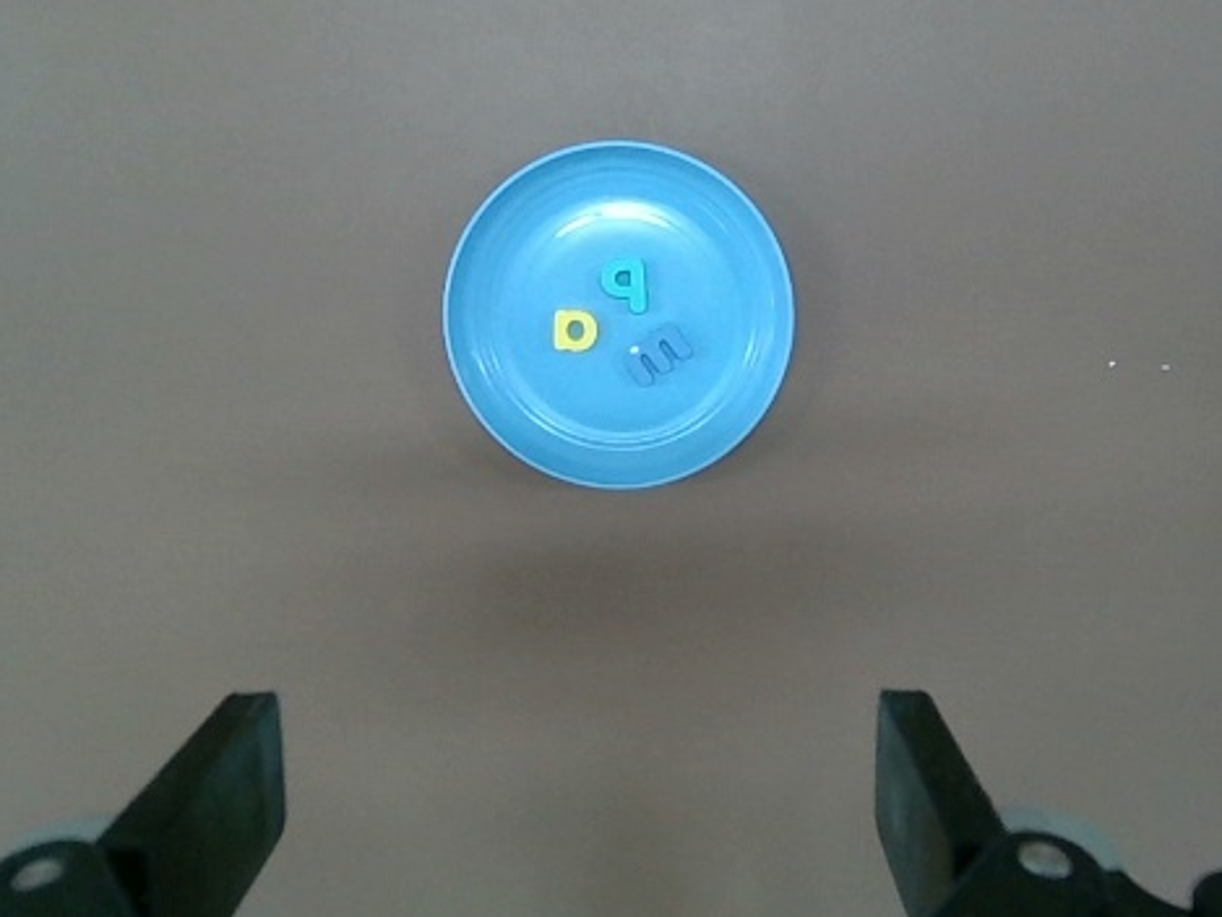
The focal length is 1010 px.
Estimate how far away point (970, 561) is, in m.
0.615
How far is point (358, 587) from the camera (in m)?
0.618
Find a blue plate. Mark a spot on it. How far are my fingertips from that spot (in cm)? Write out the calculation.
Where the fingertips would meet: at (583, 713), depth ≈ 16.4 cm
Blue plate: at (725, 407), depth ≈ 58.6 cm
Ahead = object depth - fingertip depth = 58.6 - 16.4 = 42.2 cm
Right of the fingertips ≈ 5.6 cm
Down from the fingertips ≈ -1.8 cm
Distance = √(ahead² + right² + down²) = √(42.2² + 5.6² + (-1.8)²) = 42.6 cm
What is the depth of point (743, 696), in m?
0.626
